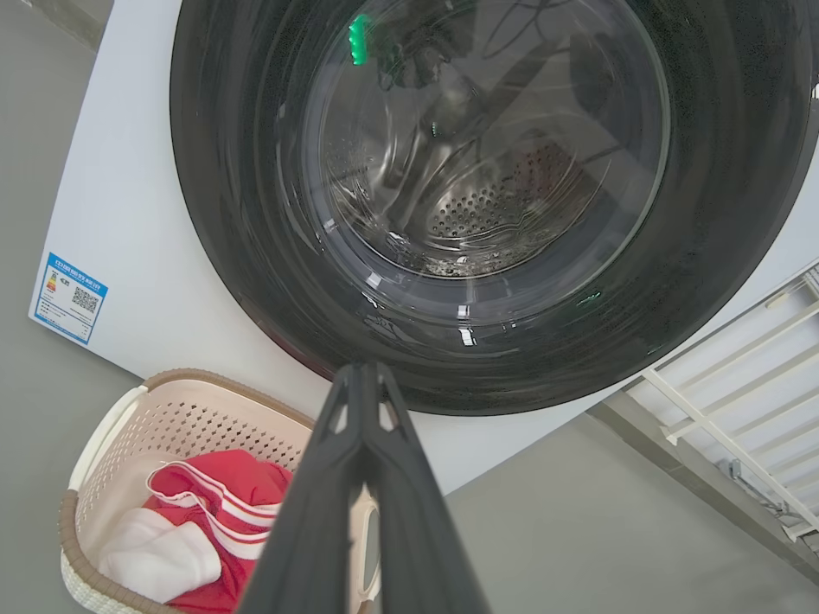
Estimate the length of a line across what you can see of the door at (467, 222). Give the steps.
True size ~ 46.0 cm
Edges: (192, 222), (786, 222)
Apparent size = 786 - 192 = 594 px
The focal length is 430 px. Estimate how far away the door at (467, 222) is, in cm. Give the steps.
Depth = focal length * true size / apparent size = 430 * 46.0 / 594 = 33.3 cm
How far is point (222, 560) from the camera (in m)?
0.349
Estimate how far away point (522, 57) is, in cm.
31.3
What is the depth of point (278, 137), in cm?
33.3
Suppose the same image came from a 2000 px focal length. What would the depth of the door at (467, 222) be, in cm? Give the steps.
Depth = focal length * true size / apparent size = 2000 * 46.0 / 594 = 154.9 cm
